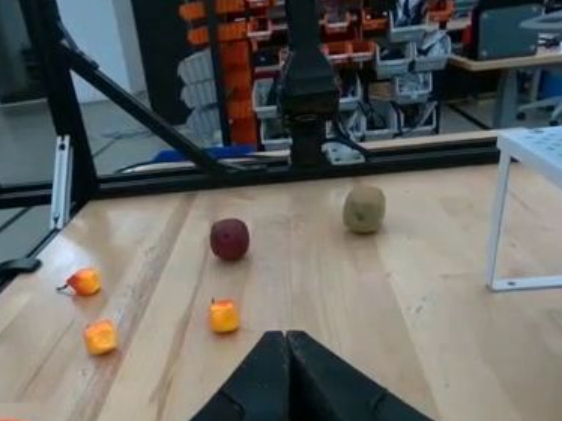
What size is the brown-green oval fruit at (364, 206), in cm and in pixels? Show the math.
Real size ≈ 5.3 cm
Endpoints: (364, 185), (364, 232)
Apparent size = 232 − 185 = 47 px
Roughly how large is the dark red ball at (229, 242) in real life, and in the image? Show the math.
Real size ≈ 4.6 cm
Endpoints: (229, 218), (229, 260)
Apparent size = 260 − 218 = 42 px
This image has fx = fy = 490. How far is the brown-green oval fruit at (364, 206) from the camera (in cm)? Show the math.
Depth = focal length × real size / apparent size = 490 × 5.3 / 47 = 55.3 cm
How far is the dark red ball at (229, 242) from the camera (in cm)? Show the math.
Depth = focal length × real size / apparent size = 490 × 4.6 / 42 = 53.7 cm
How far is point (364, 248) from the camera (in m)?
0.529
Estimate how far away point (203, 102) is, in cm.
279.9
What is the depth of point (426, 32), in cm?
208.4
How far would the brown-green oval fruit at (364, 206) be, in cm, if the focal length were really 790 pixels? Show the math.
Depth = focal length × real size / apparent size = 790 × 5.3 / 47 = 89.1 cm
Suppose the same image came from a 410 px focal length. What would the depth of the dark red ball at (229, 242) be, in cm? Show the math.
Depth = focal length × real size / apparent size = 410 × 4.6 / 42 = 44.9 cm
